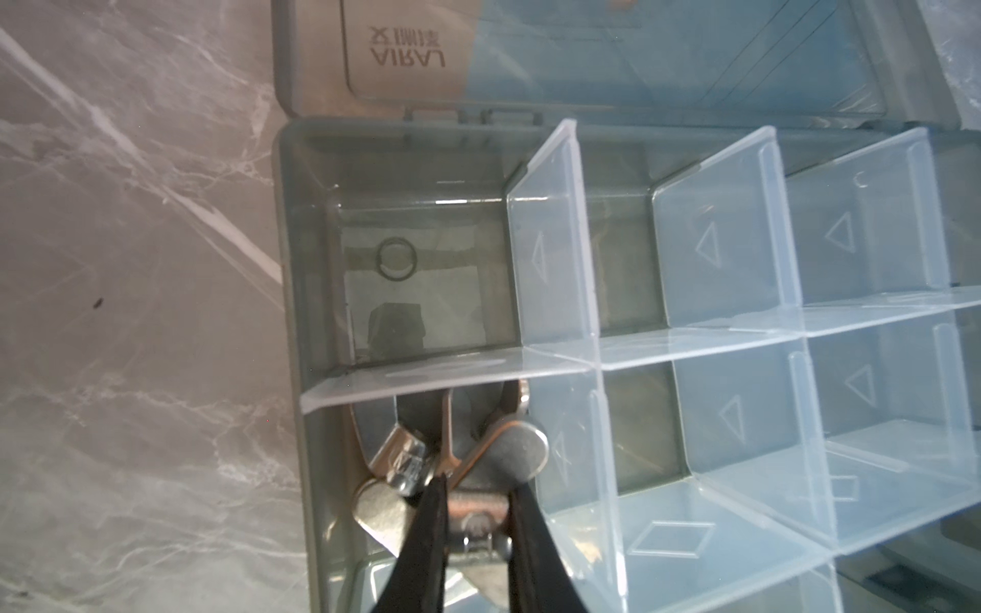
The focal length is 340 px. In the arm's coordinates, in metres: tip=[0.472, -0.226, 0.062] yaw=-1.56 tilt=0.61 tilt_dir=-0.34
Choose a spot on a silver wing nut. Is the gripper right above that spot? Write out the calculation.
Silver wing nut: pixel (474, 503)
Going straight down, the gripper lands at: (475, 499)
Gap right in the picture ≈ -0.003 m
Gap up in the picture ≈ 0.004 m
Picture right, in the arm's axes = (cos(yaw), sin(yaw)) = (cos(-1.56), sin(-1.56)) = (0.011, -1.000)
Picture up, in the arm's axes = (-sin(yaw), cos(yaw)) = (1.000, 0.011)
Move = gap right · picture right + gap up · picture up = -0.003 · (0.011, -1.000) + 0.004 · (1.000, 0.011) = (0.004, 0.003) m
Goal = tip + move = (0.472, -0.226) + (0.004, 0.003) = (0.476, -0.223) m
Length of the move = √(0.004² + 0.003²) = 0.005 m
Lined up (within 0.02 m)? 0.005 < 0.02, so yes
